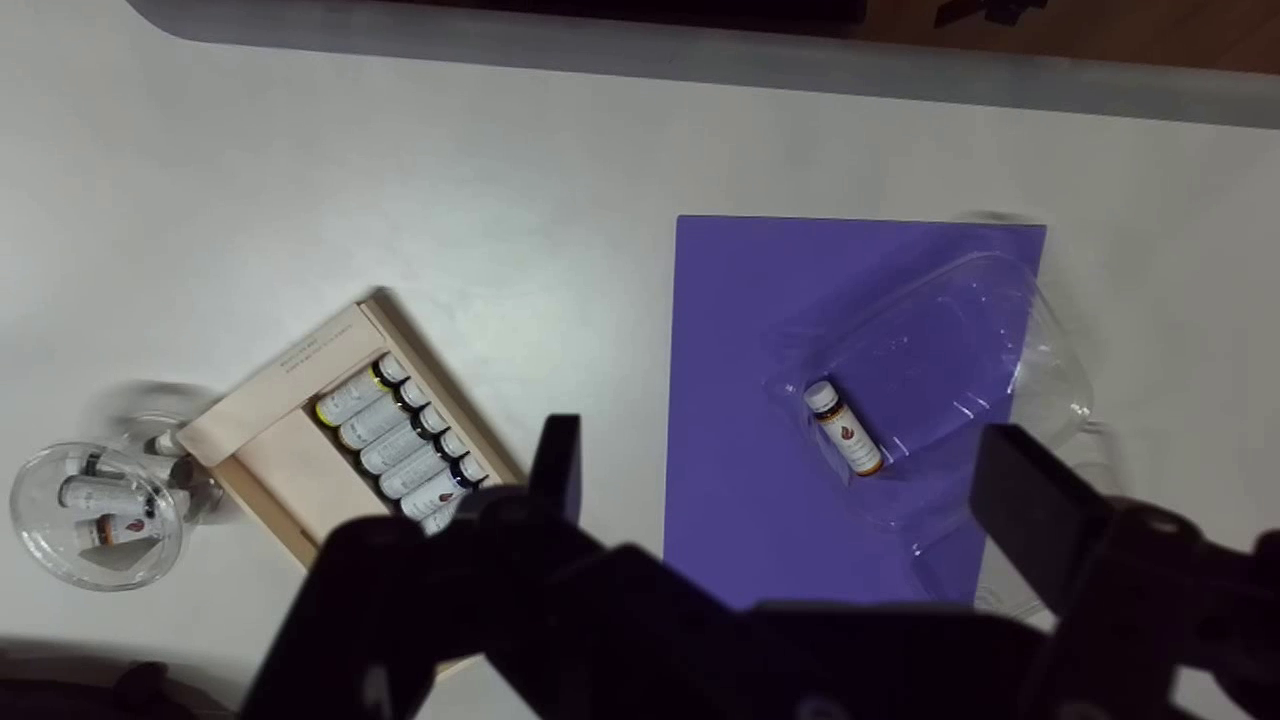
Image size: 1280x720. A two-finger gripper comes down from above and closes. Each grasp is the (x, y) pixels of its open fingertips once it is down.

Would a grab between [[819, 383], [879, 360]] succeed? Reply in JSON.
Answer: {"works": false, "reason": "finger_hits_object"}

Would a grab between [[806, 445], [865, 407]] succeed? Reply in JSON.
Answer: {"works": true}

